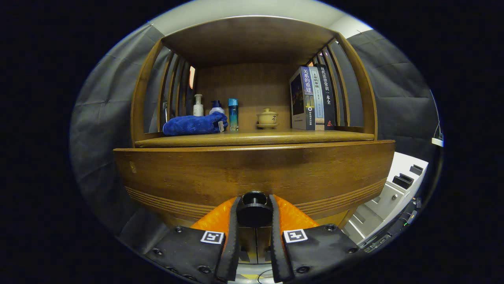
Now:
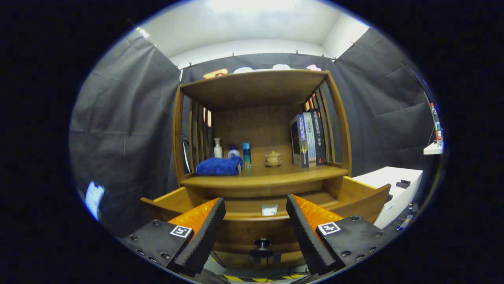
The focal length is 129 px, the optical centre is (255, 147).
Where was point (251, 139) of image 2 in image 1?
[240, 98]
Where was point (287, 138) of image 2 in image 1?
[285, 99]
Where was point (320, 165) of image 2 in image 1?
[329, 129]
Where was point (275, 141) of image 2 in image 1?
[269, 101]
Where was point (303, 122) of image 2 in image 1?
[308, 75]
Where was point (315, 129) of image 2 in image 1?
[323, 85]
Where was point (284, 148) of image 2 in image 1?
[281, 109]
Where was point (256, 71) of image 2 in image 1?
[253, 16]
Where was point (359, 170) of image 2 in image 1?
hidden
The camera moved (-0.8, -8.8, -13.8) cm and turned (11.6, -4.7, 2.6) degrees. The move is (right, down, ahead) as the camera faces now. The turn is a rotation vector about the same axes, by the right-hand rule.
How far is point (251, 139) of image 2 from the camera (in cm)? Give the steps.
Match in image 1: (240, 98)
Lens distortion: too large to triangulate
Estimated depth ≈ 72.6 cm
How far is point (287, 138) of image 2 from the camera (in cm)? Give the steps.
Match in image 1: (285, 99)
Lens distortion: too large to triangulate
Estimated depth ≈ 70.5 cm
